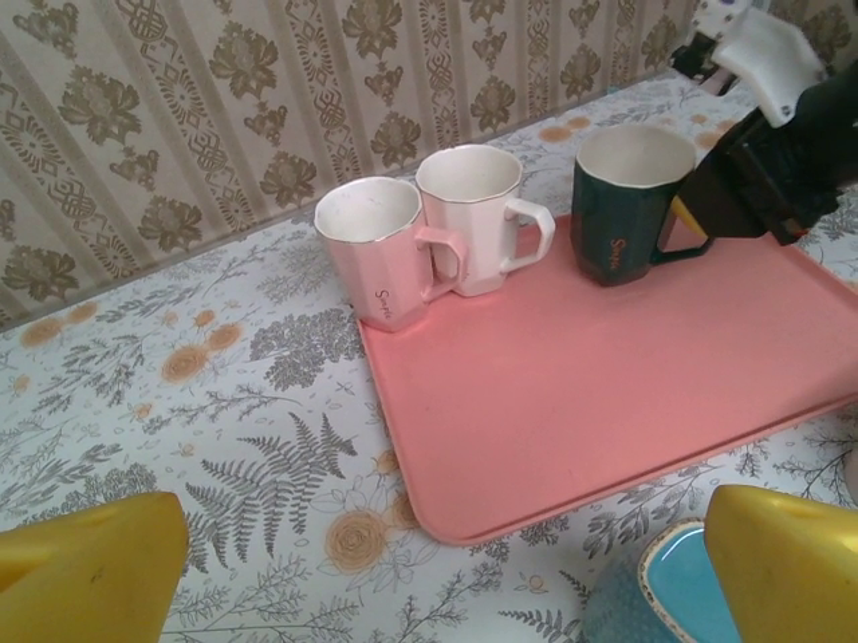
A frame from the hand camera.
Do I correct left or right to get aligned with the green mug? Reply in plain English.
Compared with the jaws, the green mug is off to the right.
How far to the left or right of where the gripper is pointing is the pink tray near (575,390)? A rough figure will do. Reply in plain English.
The side offset from the fingertips to the pink tray works out to 10cm to the right.
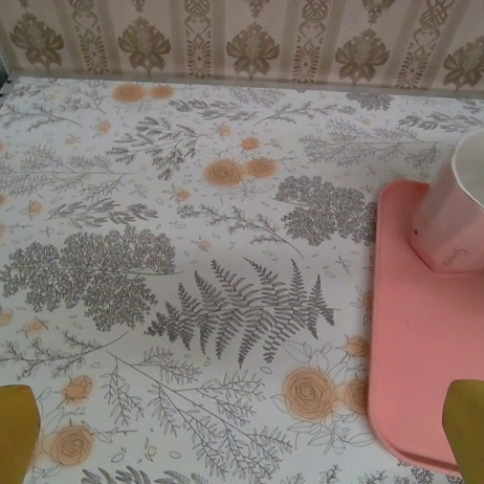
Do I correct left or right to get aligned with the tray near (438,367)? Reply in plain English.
Compared with the jaws, the tray near (438,367) is off to the right.
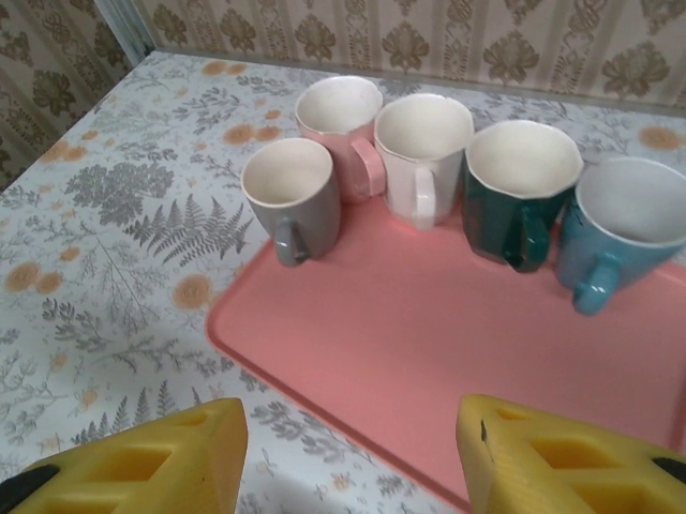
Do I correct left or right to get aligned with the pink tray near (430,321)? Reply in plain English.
Compared with the jaws, the pink tray near (430,321) is off to the right.
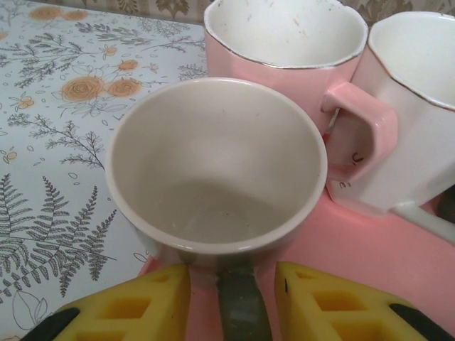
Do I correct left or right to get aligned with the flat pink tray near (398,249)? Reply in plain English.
Compared with the jaws, the flat pink tray is off to the right.
